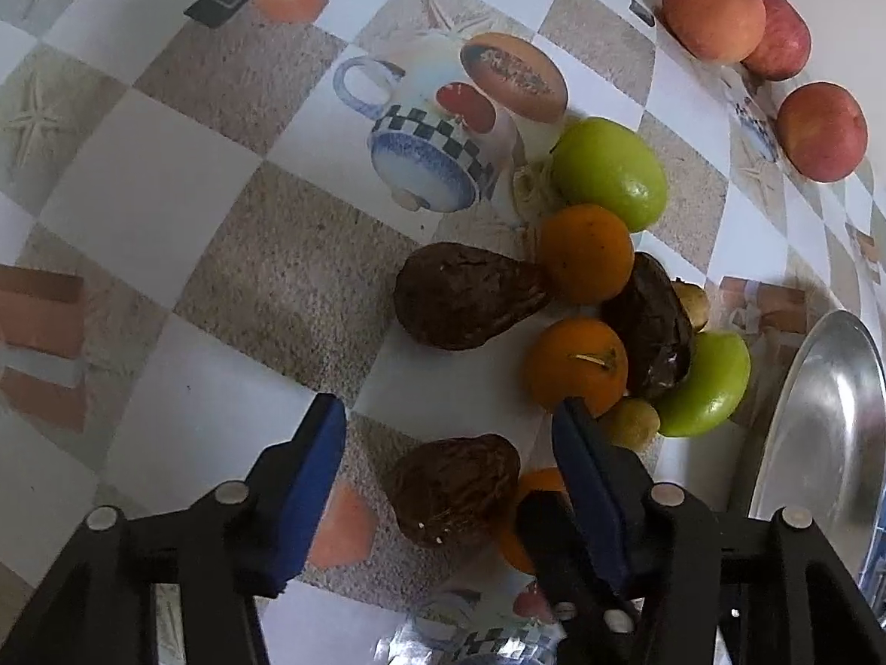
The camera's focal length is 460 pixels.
1. A lid slides in horizontally and hides the wrinkled dark-brown fruit at column 459, row 297 only after hiding the dark wrinkled fruit at column 647, row 317. From which side of the image does it enter: left or right?
Right.
2. In standard image pixel coordinates, would the check x(the dark wrinkled fruit at column 647, row 317) < x(the wrinkled dark-brown fruit at column 459, row 297) pass?
No.
